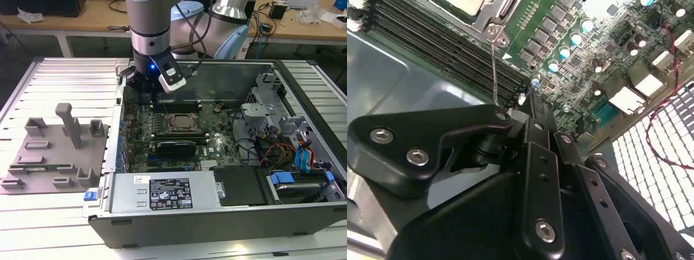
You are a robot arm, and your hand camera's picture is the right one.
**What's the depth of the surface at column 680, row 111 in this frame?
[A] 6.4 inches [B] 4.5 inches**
[A]

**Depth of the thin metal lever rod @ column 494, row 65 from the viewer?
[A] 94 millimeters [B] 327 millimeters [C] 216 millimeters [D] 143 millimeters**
[C]

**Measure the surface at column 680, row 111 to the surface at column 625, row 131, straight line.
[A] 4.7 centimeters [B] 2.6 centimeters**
[A]

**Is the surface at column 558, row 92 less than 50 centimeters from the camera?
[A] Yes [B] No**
[A]

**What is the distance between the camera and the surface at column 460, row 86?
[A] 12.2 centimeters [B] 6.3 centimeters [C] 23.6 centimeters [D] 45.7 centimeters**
[C]

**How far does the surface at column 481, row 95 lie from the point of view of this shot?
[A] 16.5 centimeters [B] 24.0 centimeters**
[B]

